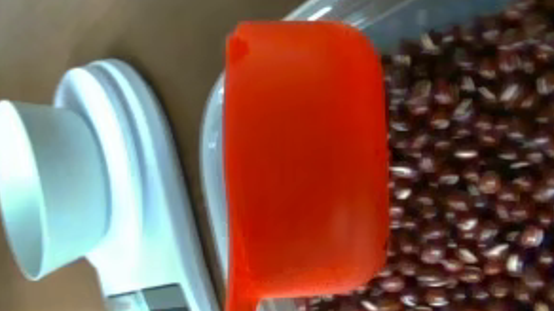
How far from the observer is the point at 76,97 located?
0.409 m

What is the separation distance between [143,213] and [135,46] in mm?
120

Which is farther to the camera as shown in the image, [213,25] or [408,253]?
[213,25]

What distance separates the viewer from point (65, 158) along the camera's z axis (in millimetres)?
366

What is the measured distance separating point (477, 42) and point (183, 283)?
0.254m

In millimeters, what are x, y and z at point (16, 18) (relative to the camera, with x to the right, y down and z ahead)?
(-287, -151, 661)

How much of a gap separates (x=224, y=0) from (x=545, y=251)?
0.219 meters

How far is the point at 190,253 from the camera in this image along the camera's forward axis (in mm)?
366

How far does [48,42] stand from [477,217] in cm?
51.0

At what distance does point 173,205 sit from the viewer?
14.51 inches

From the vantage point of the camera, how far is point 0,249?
90.7cm

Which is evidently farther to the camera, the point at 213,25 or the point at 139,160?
the point at 139,160

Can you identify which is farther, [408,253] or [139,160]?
[139,160]

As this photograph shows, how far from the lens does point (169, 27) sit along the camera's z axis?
377mm

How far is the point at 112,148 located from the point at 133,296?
119mm

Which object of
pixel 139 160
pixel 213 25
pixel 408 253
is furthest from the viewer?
pixel 139 160

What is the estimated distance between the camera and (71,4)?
20.06 inches

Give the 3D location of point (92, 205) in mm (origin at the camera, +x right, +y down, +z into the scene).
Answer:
(-115, 31, 376)

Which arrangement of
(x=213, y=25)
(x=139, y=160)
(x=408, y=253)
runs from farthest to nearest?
(x=139, y=160) > (x=213, y=25) > (x=408, y=253)

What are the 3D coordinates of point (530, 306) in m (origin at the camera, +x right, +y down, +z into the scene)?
(0.064, 0.039, 0.160)

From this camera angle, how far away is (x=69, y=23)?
521 millimetres

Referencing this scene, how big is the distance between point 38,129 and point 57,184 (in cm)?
3.7

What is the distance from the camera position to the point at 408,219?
0.179 m
